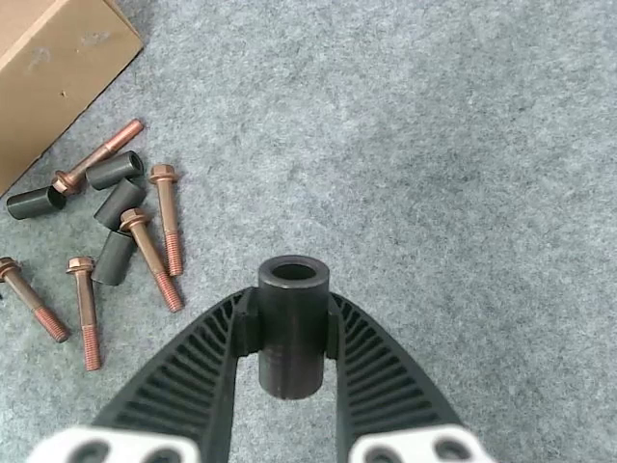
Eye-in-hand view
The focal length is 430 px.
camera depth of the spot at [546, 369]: 0.238m.
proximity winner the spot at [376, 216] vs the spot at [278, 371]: The spot at [278, 371].
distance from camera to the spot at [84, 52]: 0.297m.
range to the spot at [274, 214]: 0.286m.
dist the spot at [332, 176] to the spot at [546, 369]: 0.167m.
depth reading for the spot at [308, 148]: 0.291m.
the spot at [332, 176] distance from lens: 0.284m.
